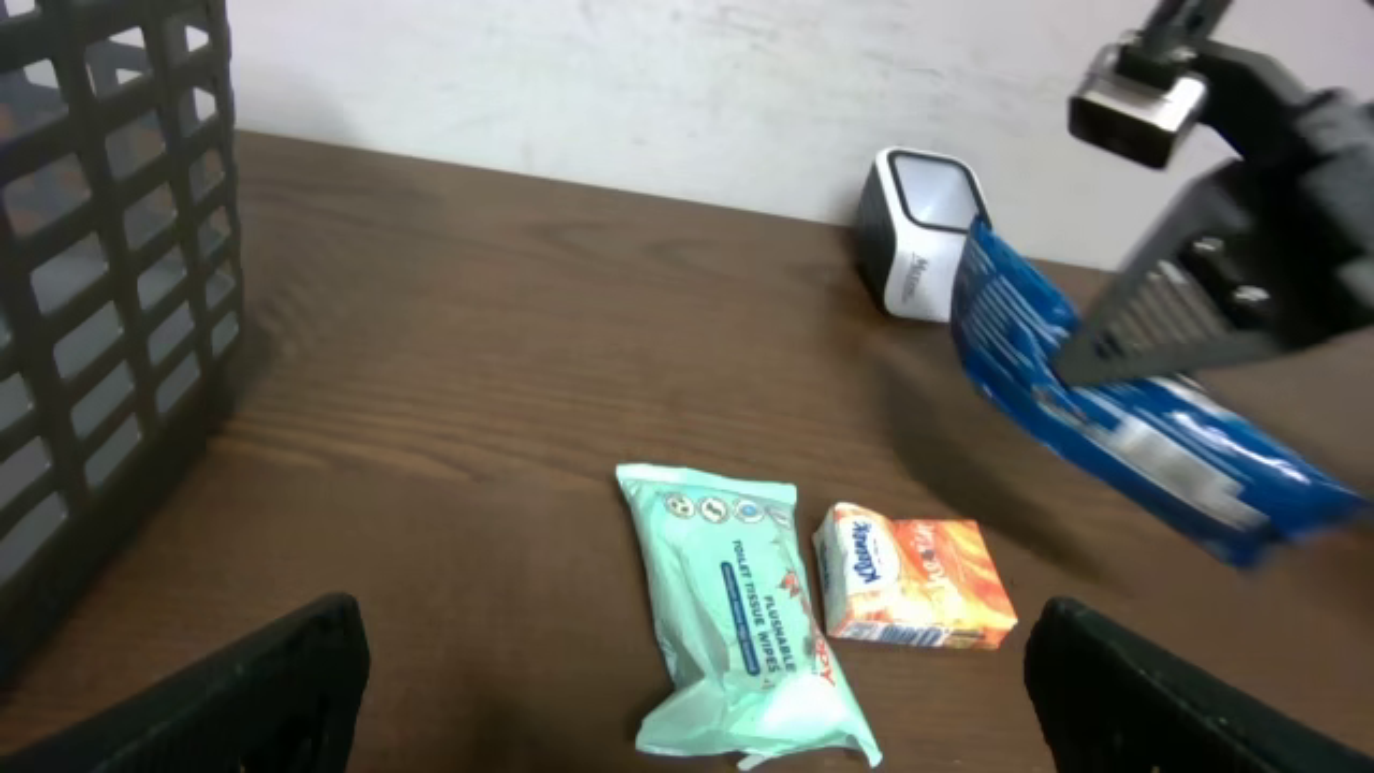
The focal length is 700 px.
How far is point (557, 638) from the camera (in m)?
0.26
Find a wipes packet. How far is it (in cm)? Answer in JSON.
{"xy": [761, 701], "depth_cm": 23.0}
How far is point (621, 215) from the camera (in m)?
0.55
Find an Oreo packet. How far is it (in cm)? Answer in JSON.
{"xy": [1181, 454], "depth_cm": 23.3}
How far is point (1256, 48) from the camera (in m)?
0.55
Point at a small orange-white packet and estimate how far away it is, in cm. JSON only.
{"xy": [913, 591], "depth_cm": 27.6}
